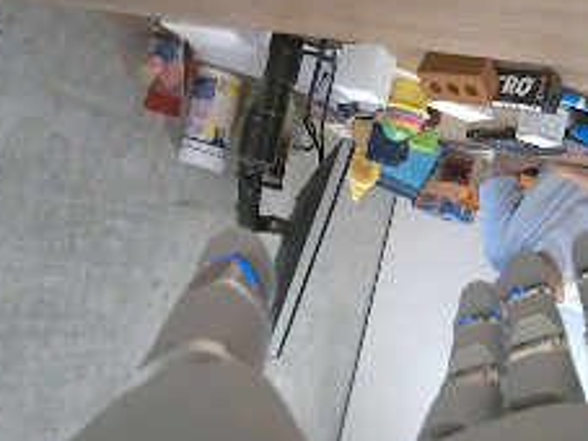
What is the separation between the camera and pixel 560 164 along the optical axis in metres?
1.26

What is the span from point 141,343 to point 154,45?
2.130ft

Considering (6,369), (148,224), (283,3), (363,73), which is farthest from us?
(148,224)

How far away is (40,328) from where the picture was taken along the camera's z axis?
1.22 metres

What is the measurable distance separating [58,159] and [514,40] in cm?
92.6

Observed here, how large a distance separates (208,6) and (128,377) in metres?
0.96

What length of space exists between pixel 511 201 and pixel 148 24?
94.9 centimetres

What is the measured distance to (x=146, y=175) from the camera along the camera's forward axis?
4.520ft

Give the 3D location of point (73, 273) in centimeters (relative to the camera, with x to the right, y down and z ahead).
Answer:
(-44.2, 10.6, 126.4)

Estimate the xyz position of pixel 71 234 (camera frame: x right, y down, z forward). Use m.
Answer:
(-0.438, 0.032, 1.244)

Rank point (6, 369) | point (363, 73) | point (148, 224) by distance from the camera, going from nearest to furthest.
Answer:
point (363, 73), point (6, 369), point (148, 224)

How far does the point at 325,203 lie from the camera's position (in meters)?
1.03

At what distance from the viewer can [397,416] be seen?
7.831 feet

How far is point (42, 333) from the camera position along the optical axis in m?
1.23

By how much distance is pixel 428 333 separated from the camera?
7.763 feet

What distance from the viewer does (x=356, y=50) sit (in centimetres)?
86.6

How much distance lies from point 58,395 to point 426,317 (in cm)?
152.9

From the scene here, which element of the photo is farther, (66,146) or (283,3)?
(66,146)

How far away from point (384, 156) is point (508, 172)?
1.444ft

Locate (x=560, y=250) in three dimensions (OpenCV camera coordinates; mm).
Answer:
(671, 69, 1352)

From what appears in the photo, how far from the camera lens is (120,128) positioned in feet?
4.25

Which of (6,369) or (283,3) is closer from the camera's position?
(283,3)

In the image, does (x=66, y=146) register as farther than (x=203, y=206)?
No
